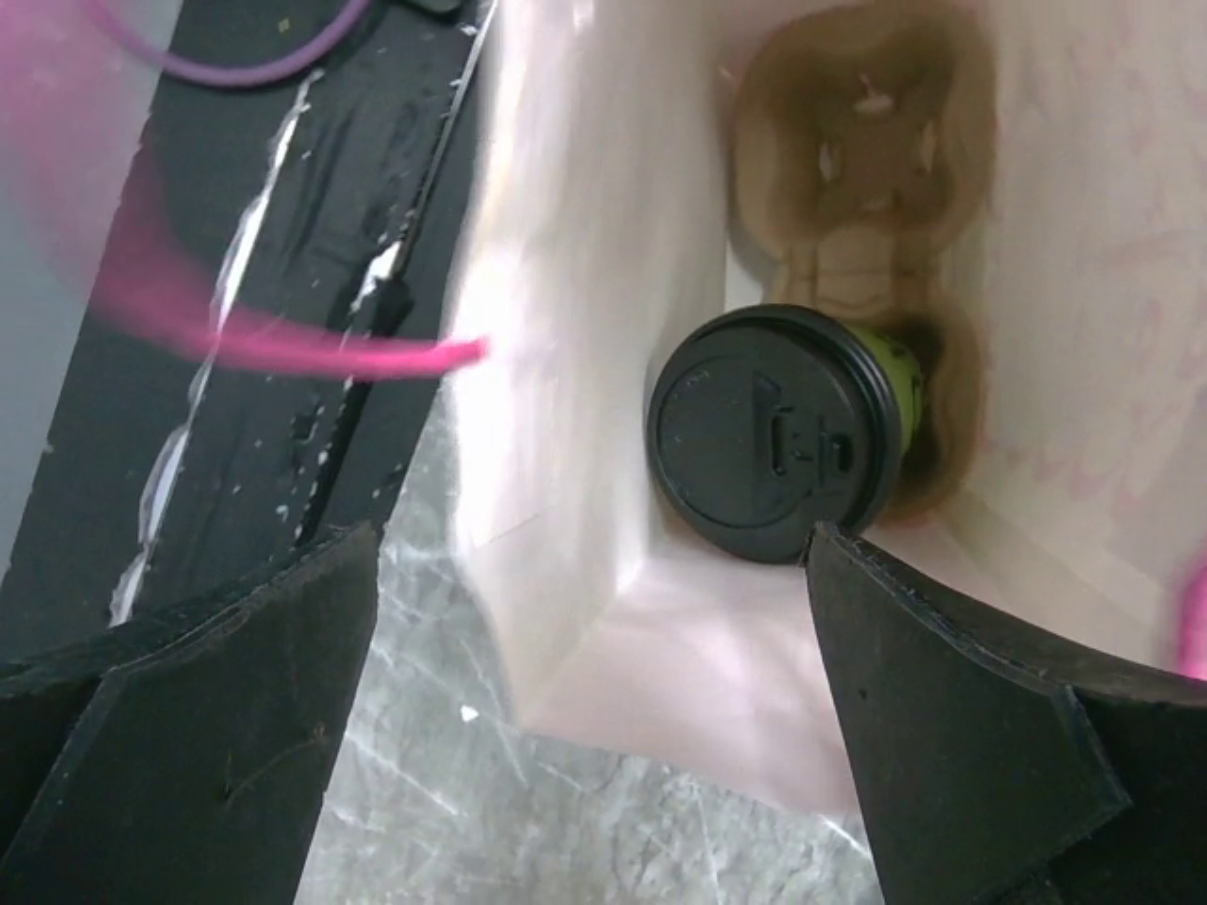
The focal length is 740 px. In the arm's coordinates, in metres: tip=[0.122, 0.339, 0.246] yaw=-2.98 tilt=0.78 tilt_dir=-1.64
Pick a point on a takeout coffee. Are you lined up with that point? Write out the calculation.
Takeout coffee: pixel (774, 459)
Where the gripper would land if it went straight down: (511, 430)
Error right in the image ≈ 0.073 m
Error up in the image ≈ 0.004 m
Image right, in the arm's axes = (cos(yaw), sin(yaw)) = (cos(-2.98), sin(-2.98)) = (-0.987, -0.161)
Image up, in the arm's axes = (-sin(yaw), cos(yaw)) = (0.161, -0.987)
Move = error right * image right + error up * image up = 0.073 * (-0.987, -0.161) + 0.004 * (0.161, -0.987) = (-0.071, -0.016) m
Target = tip + move = (0.122, 0.339) + (-0.071, -0.016) = (0.051, 0.323) m
Distance to move = sqrt((-0.071)^2 + (-0.016)^2) = 0.073 m
Lined up (within 0.02 m)? 0.073 >= 0.02, so no
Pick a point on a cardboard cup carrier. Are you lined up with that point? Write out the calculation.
Cardboard cup carrier: pixel (859, 114)
Where the gripper would land if it went straight down: (511, 430)
Error right in the image ≈ 0.146 m
Error up in the image ≈ 0.141 m
Image right, in the arm's axes = (cos(yaw), sin(yaw)) = (cos(-2.98), sin(-2.98)) = (-0.987, -0.161)
Image up, in the arm's axes = (-sin(yaw), cos(yaw)) = (0.161, -0.987)
Move = error right * image right + error up * image up = 0.146 * (-0.987, -0.161) + 0.141 * (0.161, -0.987) = (-0.121, -0.163) m
Target = tip + move = (0.122, 0.339) + (-0.121, -0.163) = (0.001, 0.176) m
Distance to move = sqrt((-0.121)^2 + (-0.163)^2) = 0.203 m
Lined up (within 0.02 m)? 0.203 >= 0.02, so no
